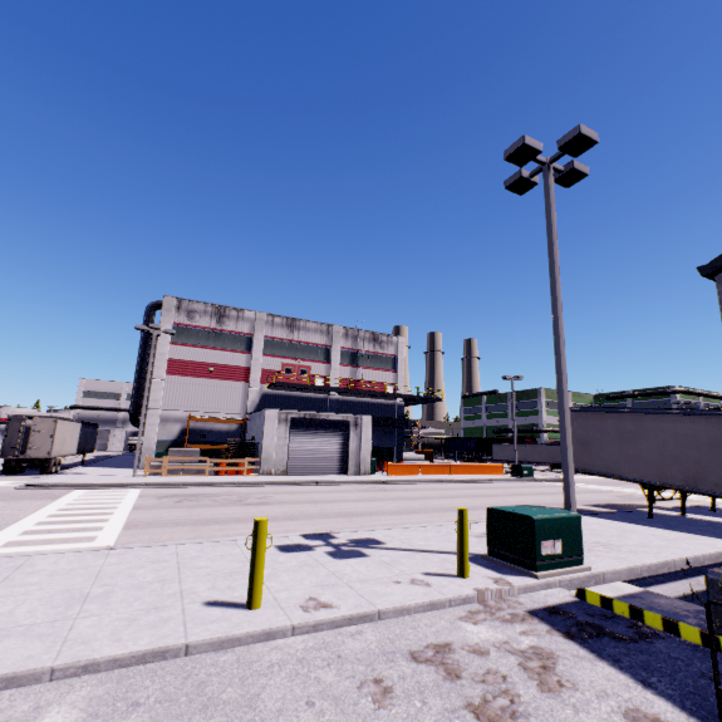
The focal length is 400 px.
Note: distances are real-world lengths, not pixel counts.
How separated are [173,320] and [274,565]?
33255mm

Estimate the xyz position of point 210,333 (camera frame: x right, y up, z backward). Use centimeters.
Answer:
(-1393, 248, -3773)

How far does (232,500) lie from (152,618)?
13.8m

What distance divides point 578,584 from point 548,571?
69 cm

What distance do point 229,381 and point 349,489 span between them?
60.1 ft

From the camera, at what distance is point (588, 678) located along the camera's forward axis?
169 inches

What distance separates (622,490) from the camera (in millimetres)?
28564

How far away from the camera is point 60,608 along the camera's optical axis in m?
5.61

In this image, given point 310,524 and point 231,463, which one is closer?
point 310,524

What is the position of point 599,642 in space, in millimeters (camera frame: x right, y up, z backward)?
(3127, -3699, -5135)

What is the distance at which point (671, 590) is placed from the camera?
824 centimetres

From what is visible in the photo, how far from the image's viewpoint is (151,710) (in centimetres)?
373

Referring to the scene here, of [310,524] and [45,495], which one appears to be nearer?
[310,524]

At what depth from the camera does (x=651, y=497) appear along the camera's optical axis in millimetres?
14440

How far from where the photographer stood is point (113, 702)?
384 cm

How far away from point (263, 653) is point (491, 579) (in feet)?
14.0

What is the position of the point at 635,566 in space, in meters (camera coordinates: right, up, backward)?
(5.78, -4.34, -8.21)

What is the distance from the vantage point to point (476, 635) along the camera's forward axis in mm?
5267

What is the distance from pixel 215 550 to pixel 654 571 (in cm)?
950

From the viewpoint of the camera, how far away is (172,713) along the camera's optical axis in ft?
12.1

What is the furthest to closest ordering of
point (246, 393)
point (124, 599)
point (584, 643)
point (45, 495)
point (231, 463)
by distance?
point (246, 393)
point (231, 463)
point (45, 495)
point (124, 599)
point (584, 643)

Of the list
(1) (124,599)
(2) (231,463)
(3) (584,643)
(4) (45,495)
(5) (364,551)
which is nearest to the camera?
(3) (584,643)

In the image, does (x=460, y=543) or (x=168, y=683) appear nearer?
(x=168, y=683)
